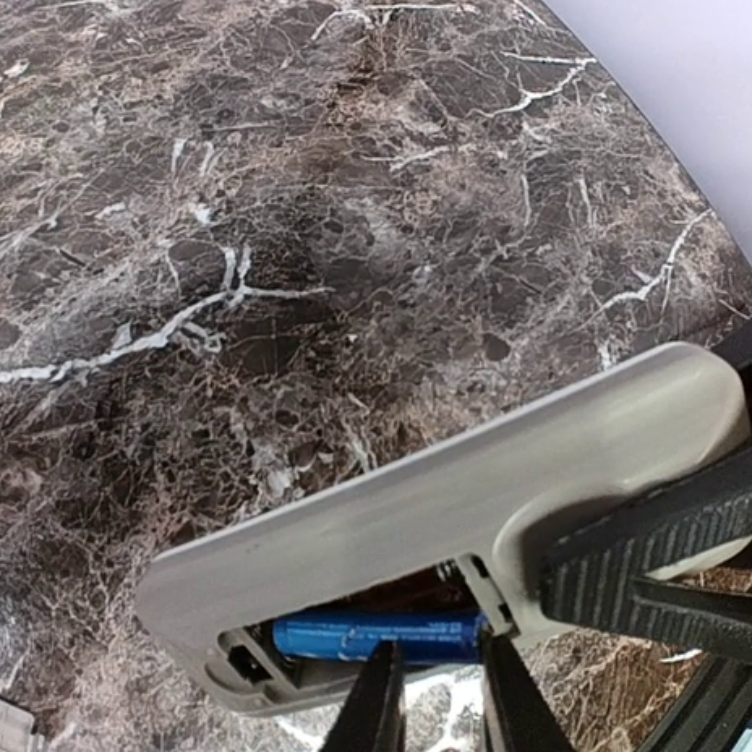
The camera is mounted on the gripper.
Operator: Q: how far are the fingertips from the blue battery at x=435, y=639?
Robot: 0.5cm
